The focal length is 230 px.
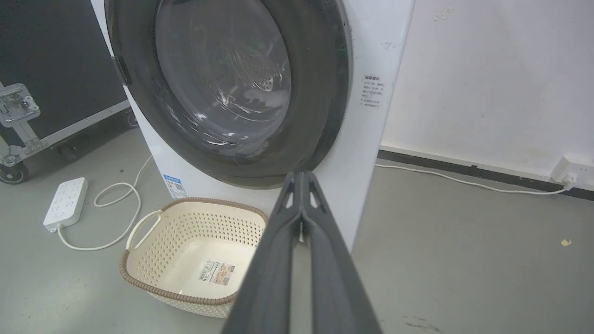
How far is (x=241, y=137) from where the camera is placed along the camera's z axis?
19.85 inches

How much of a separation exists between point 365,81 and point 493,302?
633mm

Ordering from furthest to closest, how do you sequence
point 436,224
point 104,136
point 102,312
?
point 104,136 > point 436,224 > point 102,312

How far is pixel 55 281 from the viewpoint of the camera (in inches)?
22.83

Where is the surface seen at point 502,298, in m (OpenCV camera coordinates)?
(0.518, 0.332, 0.539)

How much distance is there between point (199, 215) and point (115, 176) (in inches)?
23.03

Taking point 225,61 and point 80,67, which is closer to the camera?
point 225,61

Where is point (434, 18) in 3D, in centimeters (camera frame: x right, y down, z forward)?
(41.8, -44.4, 66.4)

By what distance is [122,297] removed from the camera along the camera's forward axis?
0.554 meters

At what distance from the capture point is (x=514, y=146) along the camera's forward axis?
78.1 cm

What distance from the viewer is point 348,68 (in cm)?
30.1

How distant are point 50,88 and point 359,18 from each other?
119.0 cm

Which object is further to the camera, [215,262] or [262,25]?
[215,262]

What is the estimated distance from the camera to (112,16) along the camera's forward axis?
0.410 meters

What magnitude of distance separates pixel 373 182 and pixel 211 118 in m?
0.640

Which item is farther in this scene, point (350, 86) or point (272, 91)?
point (272, 91)

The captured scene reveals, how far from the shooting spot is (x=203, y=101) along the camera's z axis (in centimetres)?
52.9

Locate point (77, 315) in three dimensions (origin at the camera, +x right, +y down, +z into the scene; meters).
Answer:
(-0.529, 0.364, 0.516)

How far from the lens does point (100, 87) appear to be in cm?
102.7

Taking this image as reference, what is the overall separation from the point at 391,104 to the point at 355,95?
0.579m

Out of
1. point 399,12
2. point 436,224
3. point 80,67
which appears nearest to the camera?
point 399,12

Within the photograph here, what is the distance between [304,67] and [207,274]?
56.3 cm

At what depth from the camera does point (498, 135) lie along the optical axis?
780 millimetres
